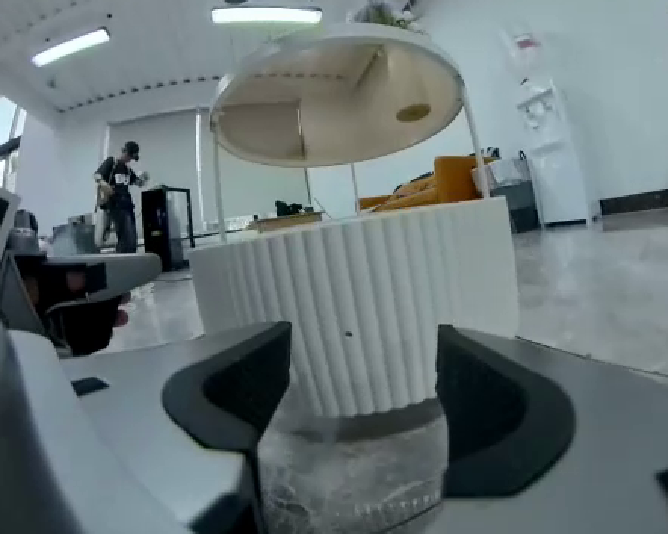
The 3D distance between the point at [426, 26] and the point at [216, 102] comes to 2.66 m.
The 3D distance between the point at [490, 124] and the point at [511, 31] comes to 0.73 m.
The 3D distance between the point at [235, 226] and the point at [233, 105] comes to 3.34 m.
